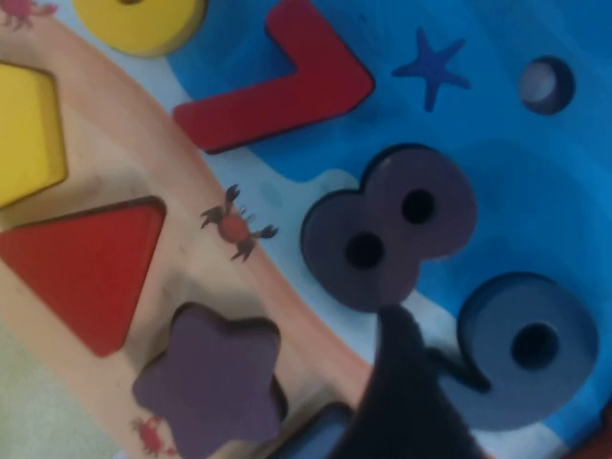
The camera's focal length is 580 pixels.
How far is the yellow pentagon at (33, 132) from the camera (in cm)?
13.2
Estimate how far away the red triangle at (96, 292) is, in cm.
14.0
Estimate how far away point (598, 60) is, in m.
0.134
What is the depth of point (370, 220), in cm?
13.1
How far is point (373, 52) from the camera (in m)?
0.135
